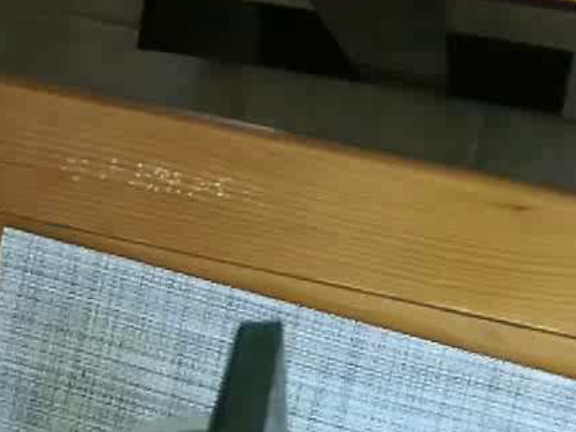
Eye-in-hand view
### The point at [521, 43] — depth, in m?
1.114

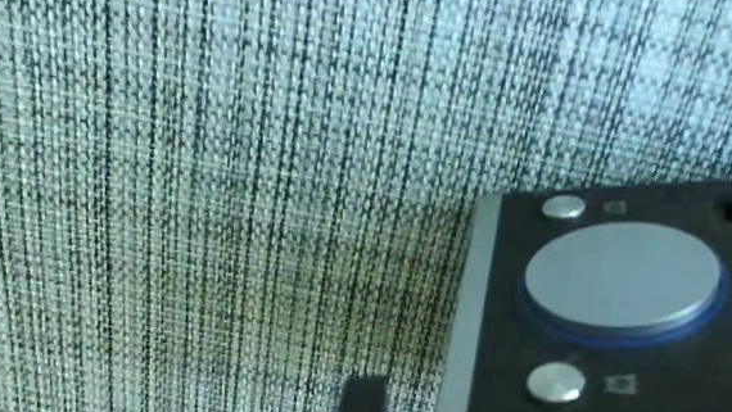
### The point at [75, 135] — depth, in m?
0.251

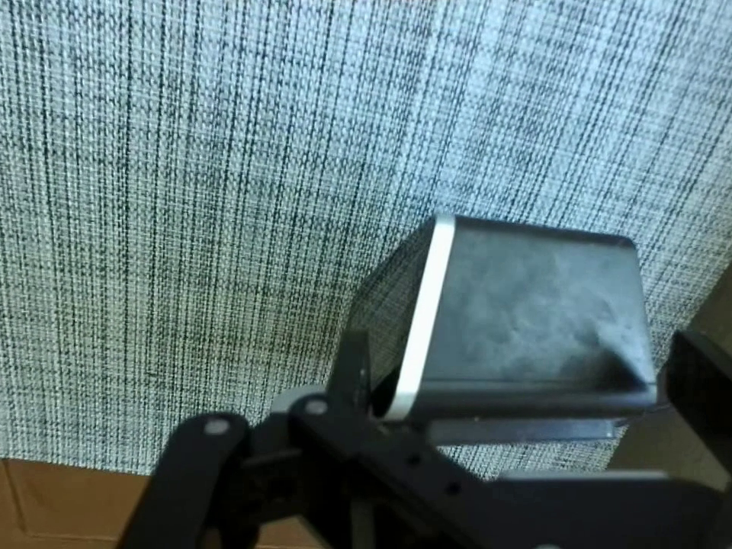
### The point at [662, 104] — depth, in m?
0.215

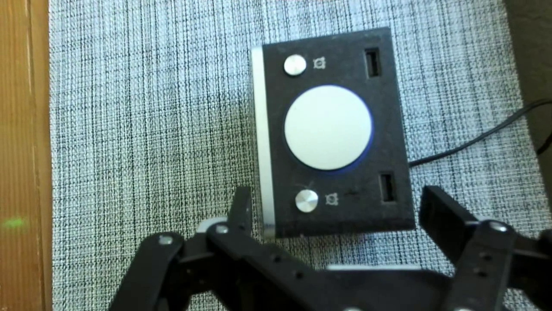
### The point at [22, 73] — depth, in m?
0.248

